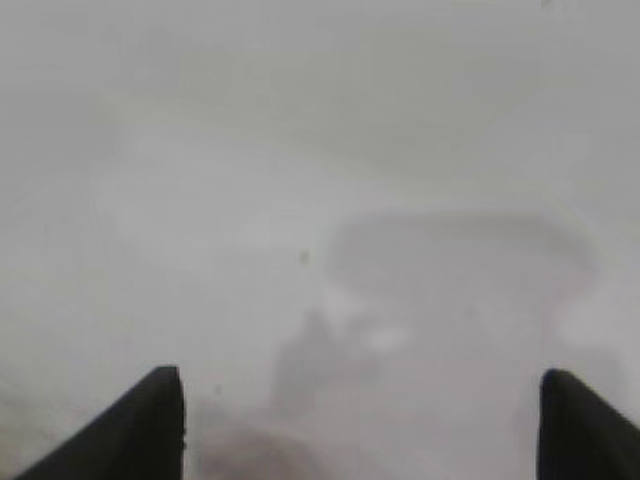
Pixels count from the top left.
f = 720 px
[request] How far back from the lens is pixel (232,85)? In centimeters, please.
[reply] Pixel (232,85) sits about 24.7cm away.
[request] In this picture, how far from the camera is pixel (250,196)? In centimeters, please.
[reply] Approximately 24.0cm.
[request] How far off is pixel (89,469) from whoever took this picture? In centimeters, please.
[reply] Roughly 8.9cm.
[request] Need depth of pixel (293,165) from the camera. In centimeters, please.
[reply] That's 23.9cm.
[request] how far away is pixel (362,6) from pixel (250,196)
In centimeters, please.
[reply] My estimate is 7.4cm.
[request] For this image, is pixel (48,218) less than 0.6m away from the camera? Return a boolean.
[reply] true
